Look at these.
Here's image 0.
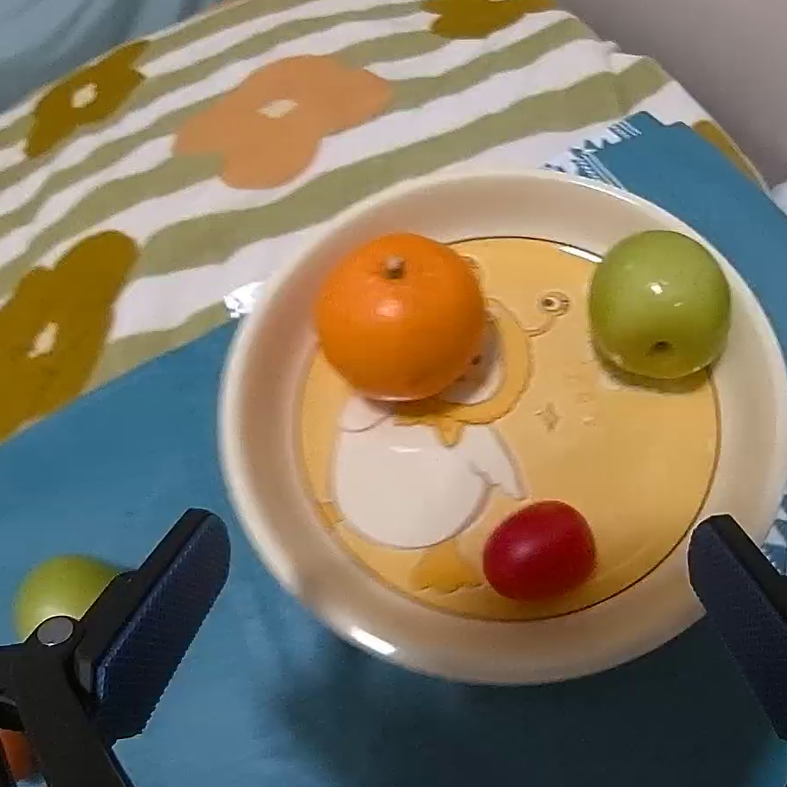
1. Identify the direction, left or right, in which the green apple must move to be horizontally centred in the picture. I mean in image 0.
left
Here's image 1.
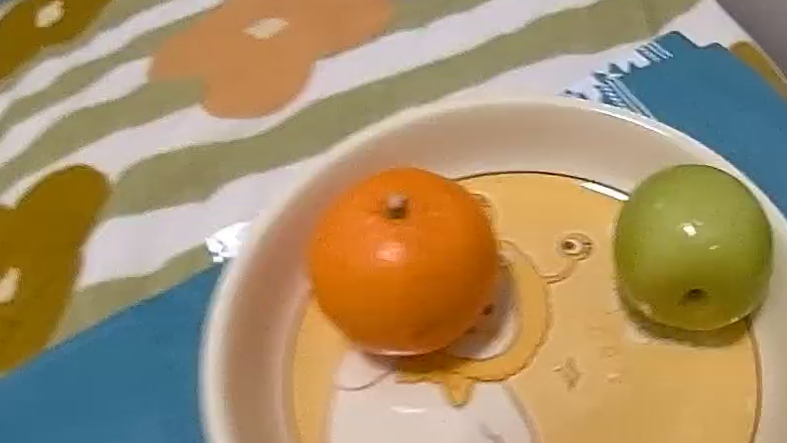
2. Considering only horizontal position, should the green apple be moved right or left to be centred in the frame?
left
